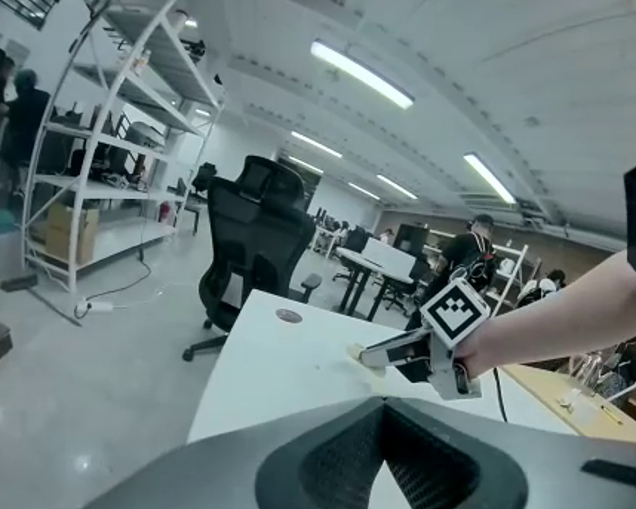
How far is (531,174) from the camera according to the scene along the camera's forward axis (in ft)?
7.289

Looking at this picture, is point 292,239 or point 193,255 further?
point 193,255

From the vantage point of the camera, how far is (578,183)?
1.640 m

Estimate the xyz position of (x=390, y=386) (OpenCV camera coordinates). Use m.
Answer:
(0.115, 0.224, 0.324)

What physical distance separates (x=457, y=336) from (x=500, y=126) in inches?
121.06

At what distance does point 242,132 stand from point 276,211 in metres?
5.882

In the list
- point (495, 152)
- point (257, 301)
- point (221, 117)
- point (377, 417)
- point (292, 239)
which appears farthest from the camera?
point (221, 117)

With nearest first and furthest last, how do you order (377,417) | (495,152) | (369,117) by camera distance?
(377,417) → (495,152) → (369,117)

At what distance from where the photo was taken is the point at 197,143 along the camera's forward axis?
544.1 centimetres

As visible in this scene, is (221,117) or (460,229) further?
(221,117)

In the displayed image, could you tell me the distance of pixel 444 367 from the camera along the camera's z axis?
226 mm

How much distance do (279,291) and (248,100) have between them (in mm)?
5460

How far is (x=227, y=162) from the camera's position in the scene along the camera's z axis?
5.769 m

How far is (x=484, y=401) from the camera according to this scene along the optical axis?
324mm

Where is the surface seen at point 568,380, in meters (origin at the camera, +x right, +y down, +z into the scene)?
(1.245, 0.618, 0.563)

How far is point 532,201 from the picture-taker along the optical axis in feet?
8.862

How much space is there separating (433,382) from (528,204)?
4.518 metres

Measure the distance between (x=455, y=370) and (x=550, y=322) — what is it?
0.459 ft

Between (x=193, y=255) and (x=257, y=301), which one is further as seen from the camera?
(x=193, y=255)

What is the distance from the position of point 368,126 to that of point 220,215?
12.197 feet

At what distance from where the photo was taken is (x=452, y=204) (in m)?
4.611

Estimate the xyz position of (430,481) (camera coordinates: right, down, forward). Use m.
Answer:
(0.036, 0.084, 0.050)

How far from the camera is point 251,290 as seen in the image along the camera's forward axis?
103.8 cm
